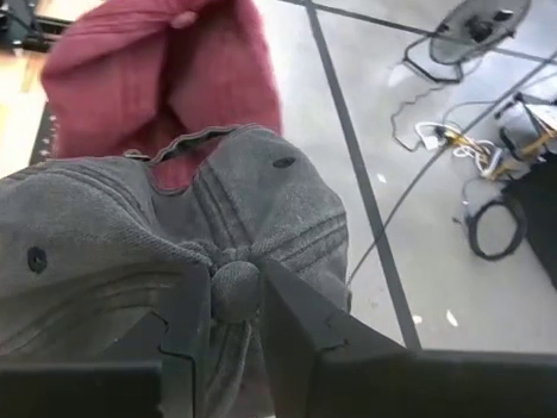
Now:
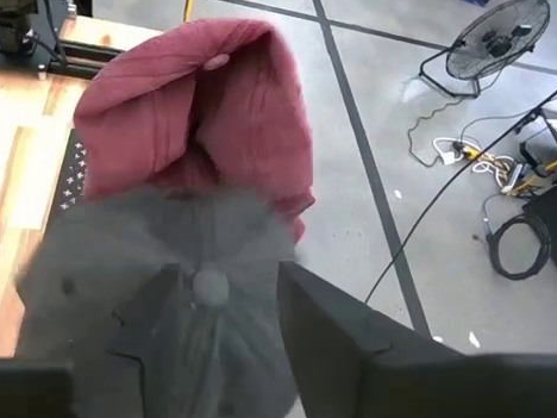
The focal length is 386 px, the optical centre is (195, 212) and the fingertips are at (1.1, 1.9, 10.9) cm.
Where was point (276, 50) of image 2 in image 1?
[242, 6]
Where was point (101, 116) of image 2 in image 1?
[69, 74]
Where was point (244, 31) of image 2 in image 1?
out of view
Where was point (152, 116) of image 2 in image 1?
[121, 76]
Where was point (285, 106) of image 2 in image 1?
[252, 65]
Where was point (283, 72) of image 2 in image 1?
[249, 29]
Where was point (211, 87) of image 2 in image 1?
[181, 49]
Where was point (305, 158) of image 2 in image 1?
[274, 121]
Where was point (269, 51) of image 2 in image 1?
[235, 8]
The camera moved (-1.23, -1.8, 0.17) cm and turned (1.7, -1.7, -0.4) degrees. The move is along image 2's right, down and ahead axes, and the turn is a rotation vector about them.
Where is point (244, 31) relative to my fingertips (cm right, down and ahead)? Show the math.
Same point in image 1: out of view, so can't triangulate
Depth ≈ 23.1 cm
Right of the camera = (x − centre x) × depth / focal length = (244 − 195) × 23.1 / 386 = 2.9 cm
Down from the camera = (y − centre y) × depth / focal length = (31 − 212) × 23.1 / 386 = -10.8 cm
From the fingertips = (right, down, depth) − fingertips = (2.9, -10.8, 23.1) − (1.1, 1.9, 10.9) = (1.8, -12.7, 12.2) cm
Between the fingers? no
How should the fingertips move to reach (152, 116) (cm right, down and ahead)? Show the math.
Same point in image 1: (121, 76)
Lens distortion: small
Corrected for the turn = (121, 76) rotated by (-1.7, 1.7, 0.4) degrees = (134, 89)
Shift in y = 89 − 116 = -27 px
Pixels from centre = 89 − 212 = -123 px
Depth = (focal length × move down − pixels from centre × move ahead) / shift = (386 × (-1.8) − (-123) × 0.17) / (-27) = (-694.8 − (-20.91)) / (-27) = -673.89 / (-27) = 25.0 cm
Right of the camera = (x − centre x) × depth / focal length = (152 − 195) × 25.0 / 386 = -2.8 cm
Down from the camera = (y − centre y) × depth / focal length = (116 − 212) × 25.0 / 386 = -6.2 cm
From the fingertips = (right, down, depth) − fingertips = (-2.8, -6.2, 25.0) − (1.1, 1.9, 10.9) = (-3.9, -8.1, 14.1) cm
Between the fingers? no
